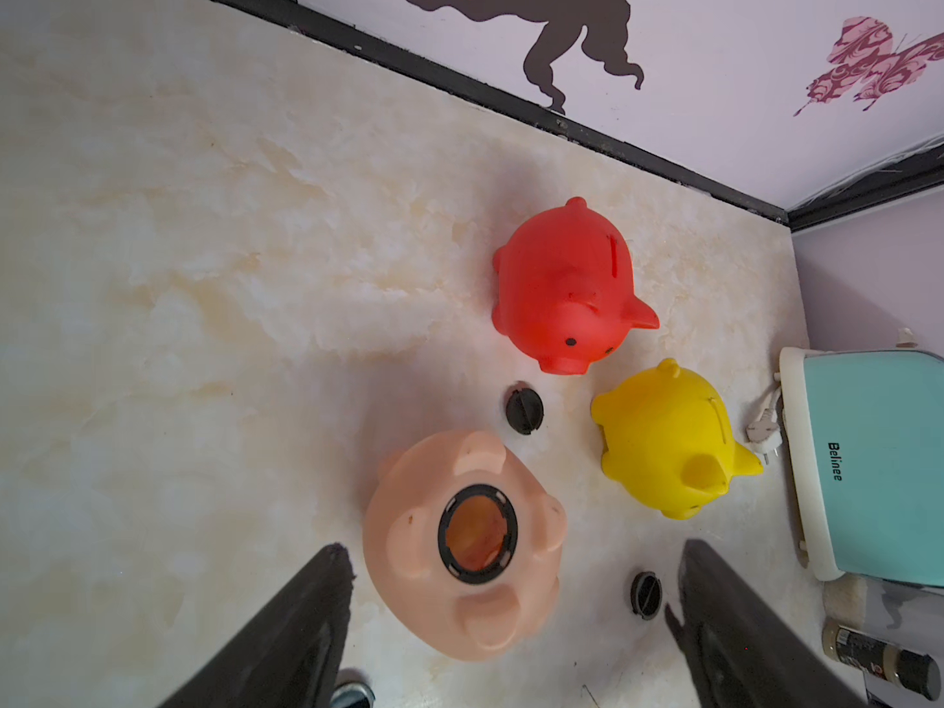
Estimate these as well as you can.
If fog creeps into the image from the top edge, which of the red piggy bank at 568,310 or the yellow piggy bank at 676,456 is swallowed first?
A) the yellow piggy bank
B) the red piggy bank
B

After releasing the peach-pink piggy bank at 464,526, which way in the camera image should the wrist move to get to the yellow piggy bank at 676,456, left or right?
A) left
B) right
B

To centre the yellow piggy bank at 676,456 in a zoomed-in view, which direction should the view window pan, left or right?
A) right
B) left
A

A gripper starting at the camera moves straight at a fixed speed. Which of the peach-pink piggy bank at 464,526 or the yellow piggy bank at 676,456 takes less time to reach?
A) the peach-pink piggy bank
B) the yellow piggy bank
A

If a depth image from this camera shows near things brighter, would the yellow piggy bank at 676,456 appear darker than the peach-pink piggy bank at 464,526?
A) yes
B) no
A

